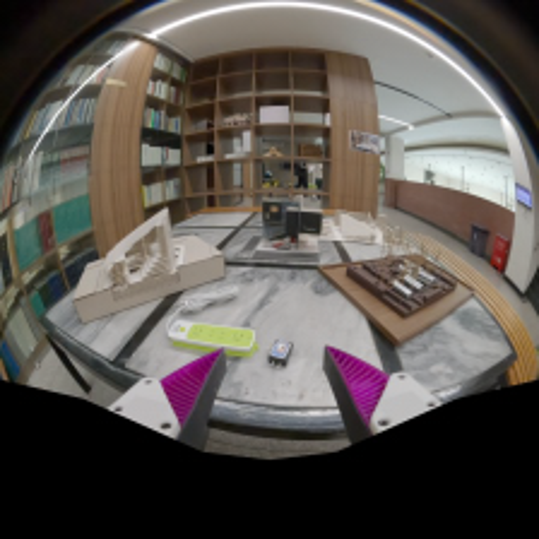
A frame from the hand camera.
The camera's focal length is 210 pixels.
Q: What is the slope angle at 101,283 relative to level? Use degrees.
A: 2
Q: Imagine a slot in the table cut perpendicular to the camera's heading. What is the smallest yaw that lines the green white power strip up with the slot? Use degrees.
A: 7
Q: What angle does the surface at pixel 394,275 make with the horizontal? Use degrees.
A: 1
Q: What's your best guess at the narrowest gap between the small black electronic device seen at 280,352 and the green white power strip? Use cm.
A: 3.1
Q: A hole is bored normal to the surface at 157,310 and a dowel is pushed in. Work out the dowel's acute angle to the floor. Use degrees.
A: 90
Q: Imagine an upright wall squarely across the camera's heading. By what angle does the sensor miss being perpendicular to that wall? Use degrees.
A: 65
